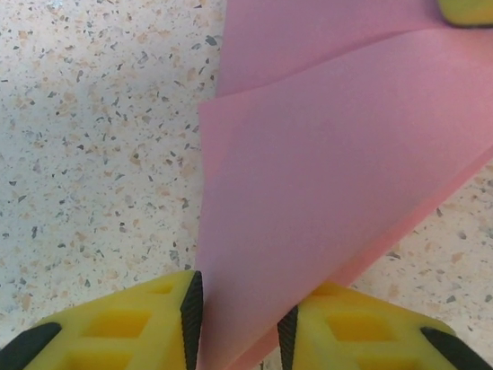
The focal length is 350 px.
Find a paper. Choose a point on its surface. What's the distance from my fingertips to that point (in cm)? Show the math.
Where the fingertips would meet: at (239, 288), depth: about 9.3 cm
Paper: at (382, 106), depth: about 10.4 cm
Forward = object depth - fingertip depth = 10.4 - 9.3 = 1.1 cm
Right of the fingertips: about 4.3 cm
Down from the fingertips: about -5.0 cm
Straight-line distance = sqrt(forward^2 + right^2 + down^2) = sqrt(1.1^2 + 4.3^2 + (-5.0)^2) = 6.7 cm
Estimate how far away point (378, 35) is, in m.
0.119
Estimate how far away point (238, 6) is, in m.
0.131
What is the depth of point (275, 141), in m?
0.112
